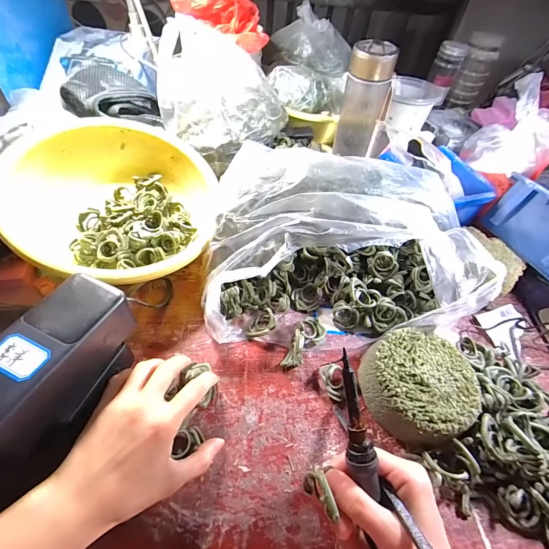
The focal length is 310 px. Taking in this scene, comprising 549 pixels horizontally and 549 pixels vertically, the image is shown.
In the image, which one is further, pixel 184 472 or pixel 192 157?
pixel 192 157

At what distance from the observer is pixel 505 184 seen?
0.44 metres

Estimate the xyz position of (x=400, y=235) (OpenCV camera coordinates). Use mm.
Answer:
(144, -44, 350)

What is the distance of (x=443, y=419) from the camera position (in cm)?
27.3

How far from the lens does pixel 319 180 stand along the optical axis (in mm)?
343

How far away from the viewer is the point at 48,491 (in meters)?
0.20

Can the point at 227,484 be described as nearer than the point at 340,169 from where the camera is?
Yes

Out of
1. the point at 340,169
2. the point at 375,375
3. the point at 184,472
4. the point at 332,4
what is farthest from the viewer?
the point at 332,4

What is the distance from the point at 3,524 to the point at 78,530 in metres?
0.04

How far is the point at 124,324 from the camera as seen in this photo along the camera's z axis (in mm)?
270

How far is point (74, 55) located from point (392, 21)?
106.7 centimetres

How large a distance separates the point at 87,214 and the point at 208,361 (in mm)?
230

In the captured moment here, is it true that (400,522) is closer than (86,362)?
Yes

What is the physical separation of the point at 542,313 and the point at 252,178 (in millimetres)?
416

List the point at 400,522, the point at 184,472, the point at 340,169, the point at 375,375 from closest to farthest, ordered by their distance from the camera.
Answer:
the point at 400,522
the point at 184,472
the point at 375,375
the point at 340,169

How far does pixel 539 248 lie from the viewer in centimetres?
39.1

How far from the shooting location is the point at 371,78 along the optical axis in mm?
469

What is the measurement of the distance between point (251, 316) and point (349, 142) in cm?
37.8

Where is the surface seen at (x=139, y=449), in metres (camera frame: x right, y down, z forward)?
(-0.095, 0.123, 0.214)

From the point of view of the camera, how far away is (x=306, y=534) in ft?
0.80

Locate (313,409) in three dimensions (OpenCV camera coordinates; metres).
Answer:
(0.039, 0.135, 0.306)

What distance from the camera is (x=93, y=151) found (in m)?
0.40

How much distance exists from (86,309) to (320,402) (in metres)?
0.23
